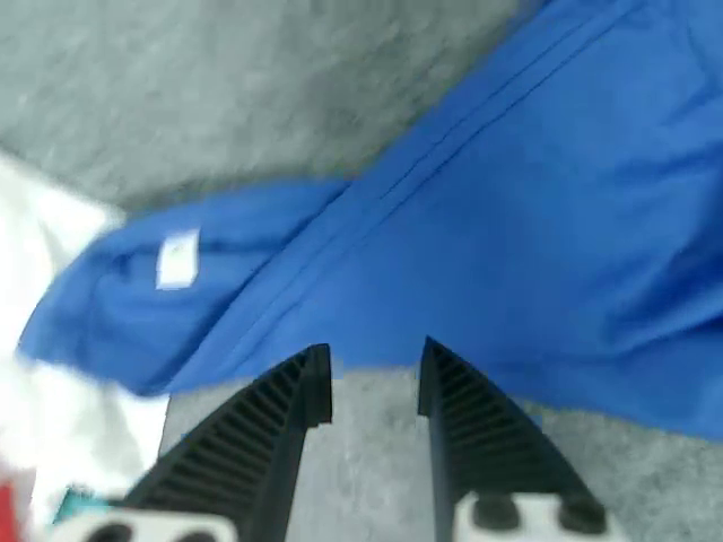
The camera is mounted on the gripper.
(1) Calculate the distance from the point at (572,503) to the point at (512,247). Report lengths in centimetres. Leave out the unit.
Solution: 13.1
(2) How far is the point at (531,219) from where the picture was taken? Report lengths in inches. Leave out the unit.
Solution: 7.6
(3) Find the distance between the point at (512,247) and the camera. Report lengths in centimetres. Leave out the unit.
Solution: 19.6
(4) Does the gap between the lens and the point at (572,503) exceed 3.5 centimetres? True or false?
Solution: true
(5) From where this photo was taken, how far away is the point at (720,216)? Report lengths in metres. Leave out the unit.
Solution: 0.189
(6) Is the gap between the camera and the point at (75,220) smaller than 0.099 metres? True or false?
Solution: false
